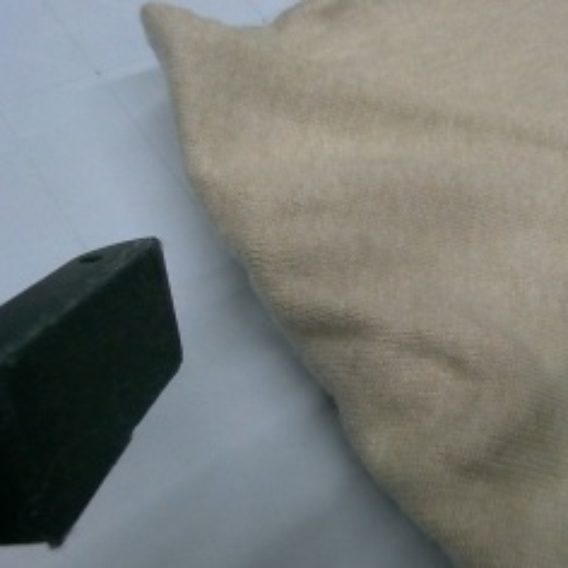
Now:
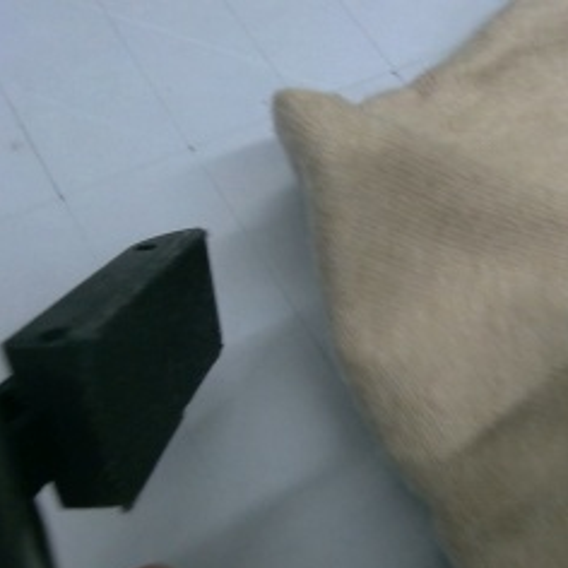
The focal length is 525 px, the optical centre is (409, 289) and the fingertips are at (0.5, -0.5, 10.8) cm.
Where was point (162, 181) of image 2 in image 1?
[75, 96]
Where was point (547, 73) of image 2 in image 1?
[383, 13]
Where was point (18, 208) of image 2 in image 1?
out of view
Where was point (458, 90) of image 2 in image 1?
[305, 23]
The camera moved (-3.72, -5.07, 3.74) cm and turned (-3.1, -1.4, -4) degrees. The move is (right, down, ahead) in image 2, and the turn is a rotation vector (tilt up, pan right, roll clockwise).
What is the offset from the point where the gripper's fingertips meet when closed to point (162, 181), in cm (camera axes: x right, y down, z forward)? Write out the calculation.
In image 1: (75, 96)
Lens distortion: small
Corrected for the turn = (75, 96) rotated by (3.1, 1.4, 4) degrees = (101, 43)
Disparity in y = 43 - 181 = -138 px
Pixels from centre = 43 - 289 = -246 px
Depth = (focal length × move down - pixels from centre × move ahead) / disparity = (525 × (-5.07) - (-246) × 3.74) / (-138) = (-2661.75 - (-920.04)) / (-138) = -1741.71 / (-138) = 12.6 cm
Right of the camera = (x - centre x) × depth / focal length = (162 - 409) × 12.6 / 525 = -5.9 cm
Down from the camera = (y - centre y) × depth / focal length = (181 - 289) × 12.6 / 525 = -2.6 cm
From the fingertips = (right, down, depth) - fingertips = (-5.9, -2.6, 12.6) - (0.5, -0.5, 10.8) = (-6.4, -2.1, 1.8) cm
Between the fingers? no
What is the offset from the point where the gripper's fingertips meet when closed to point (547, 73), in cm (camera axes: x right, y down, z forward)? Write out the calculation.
In image 1: (383, 13)
Lens distortion: small
Corrected for the turn = (383, 13) rotated by (3.1, 1.4, 4) degrees = (416, -25)
Disparity in x = 416 - 547 = -131 px
Pixels from centre = 416 - 409 = 7 px
Depth = (focal length × move right - pixels from centre × move ahead) / disparity = (525 × (-3.72) - 7 × 3.74) / (-131) = (-1953 - 26.18) / (-131) = -1979.18 / (-131) = 15.1 cm
Right of the camera = (x - centre x) × depth / focal length = (547 - 409) × 15.1 / 525 = 4.0 cm
Down from the camera = (y - centre y) × depth / focal length = (73 - 289) × 15.1 / 525 = -6.2 cm
From the fingertips = (right, down, depth) - fingertips = (4.0, -6.2, 15.1) - (0.5, -0.5, 10.8) = (3.5, -5.7, 4.3) cm
Between the fingers? no
